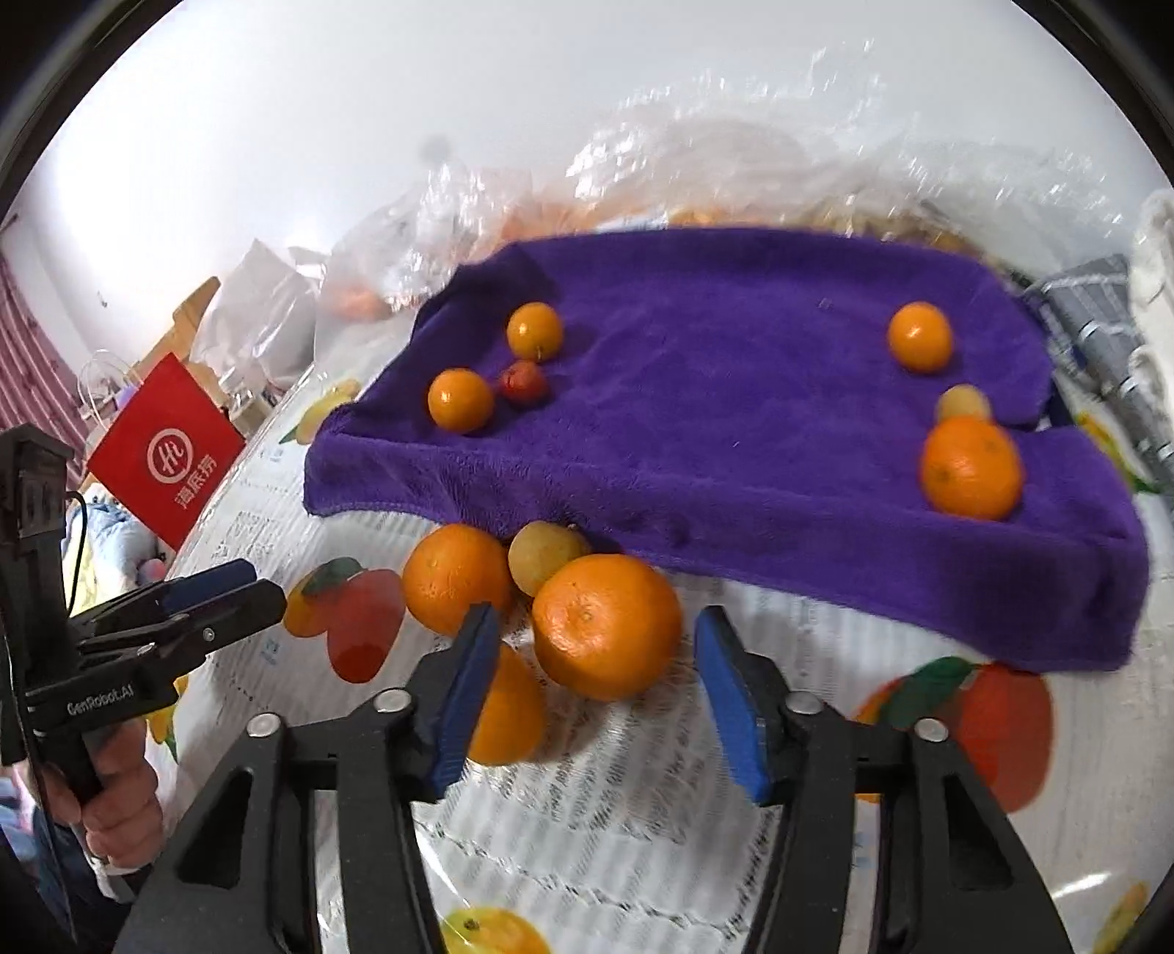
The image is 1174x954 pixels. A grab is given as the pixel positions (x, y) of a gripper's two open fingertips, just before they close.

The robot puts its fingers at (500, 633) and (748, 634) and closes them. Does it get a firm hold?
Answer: Yes

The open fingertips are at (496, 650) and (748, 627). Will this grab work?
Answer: Yes

